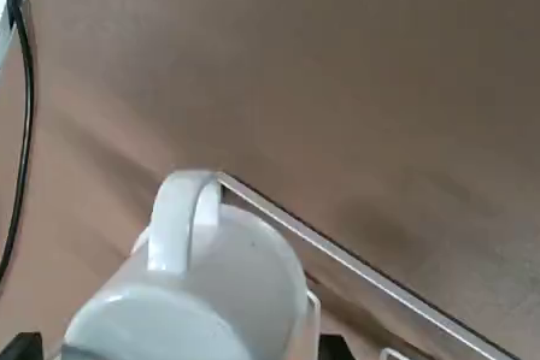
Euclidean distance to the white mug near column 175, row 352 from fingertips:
27 millimetres
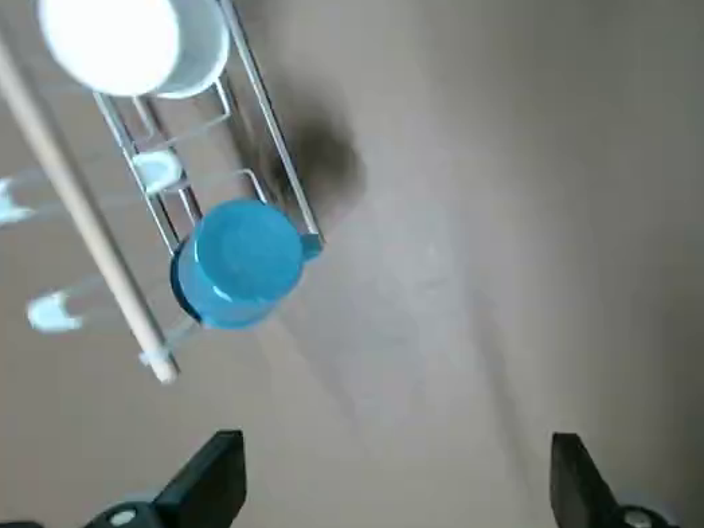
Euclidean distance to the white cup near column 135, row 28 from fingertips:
237 millimetres
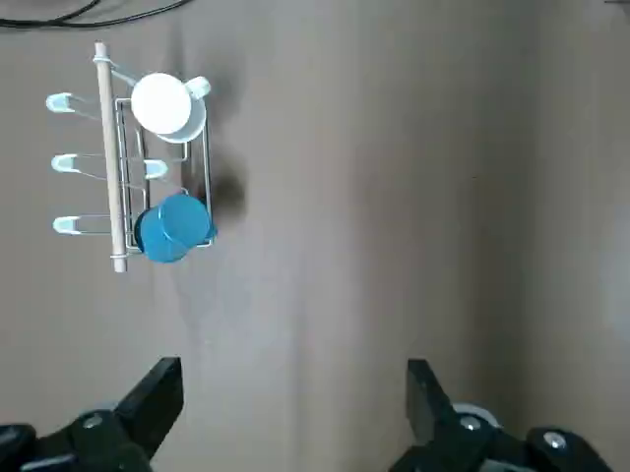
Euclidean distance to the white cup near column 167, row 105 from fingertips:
373 millimetres
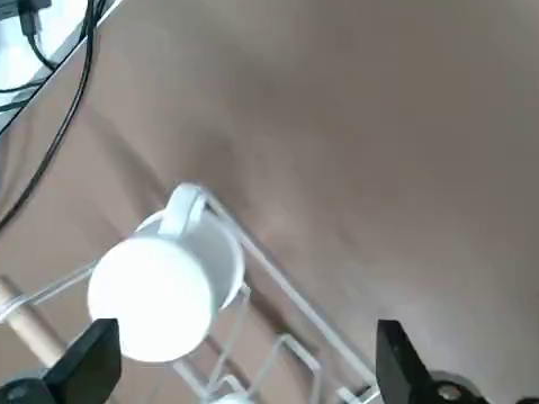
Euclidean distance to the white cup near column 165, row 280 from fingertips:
77 millimetres
